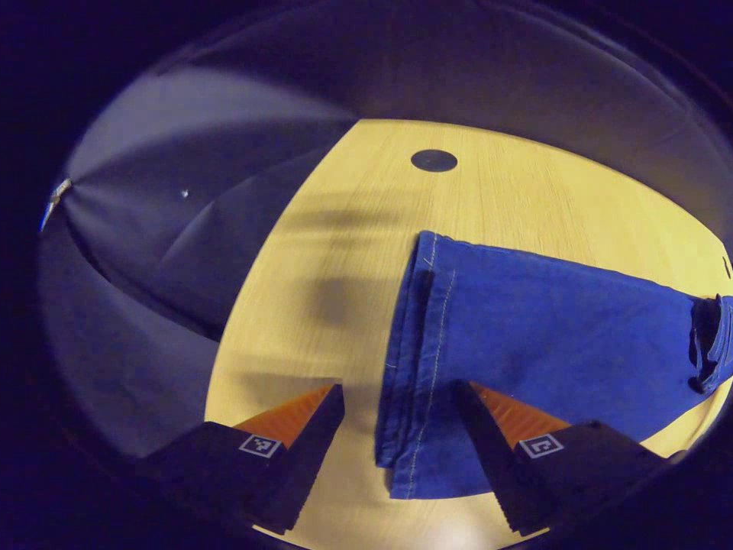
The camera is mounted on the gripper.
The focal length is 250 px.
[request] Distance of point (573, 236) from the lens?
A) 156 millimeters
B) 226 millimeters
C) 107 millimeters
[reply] A
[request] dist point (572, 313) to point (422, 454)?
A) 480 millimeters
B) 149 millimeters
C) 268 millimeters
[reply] B
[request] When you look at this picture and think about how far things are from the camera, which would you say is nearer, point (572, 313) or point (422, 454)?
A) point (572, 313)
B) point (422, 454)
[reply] B
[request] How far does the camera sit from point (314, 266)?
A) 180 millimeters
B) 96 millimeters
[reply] A
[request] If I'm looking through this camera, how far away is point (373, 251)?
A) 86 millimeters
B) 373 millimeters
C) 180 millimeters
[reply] C
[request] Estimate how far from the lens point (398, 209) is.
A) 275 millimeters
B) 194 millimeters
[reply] B
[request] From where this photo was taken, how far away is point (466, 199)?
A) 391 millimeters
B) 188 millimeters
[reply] B
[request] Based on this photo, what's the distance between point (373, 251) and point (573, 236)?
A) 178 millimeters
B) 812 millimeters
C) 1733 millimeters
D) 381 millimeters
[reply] A
